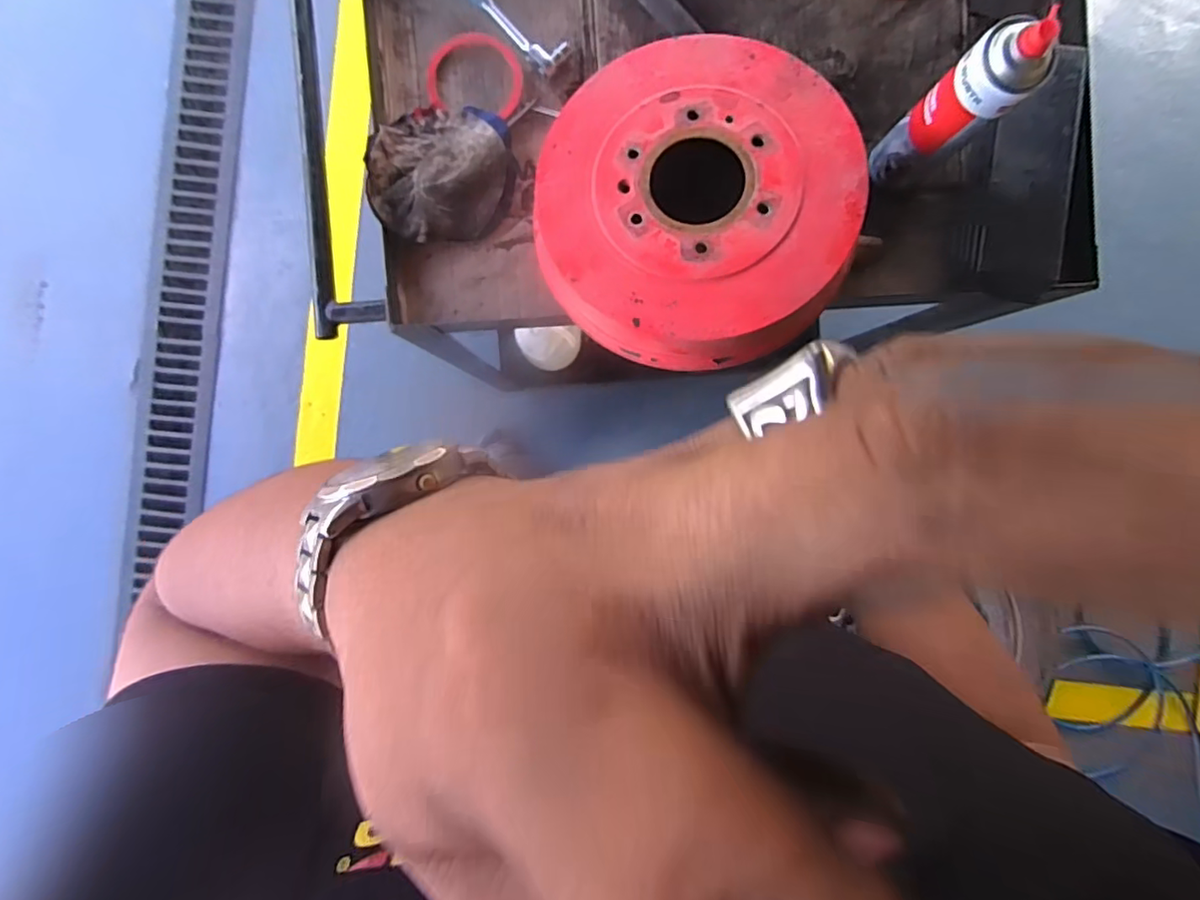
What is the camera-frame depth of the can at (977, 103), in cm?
53.9
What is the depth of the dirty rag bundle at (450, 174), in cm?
61.6
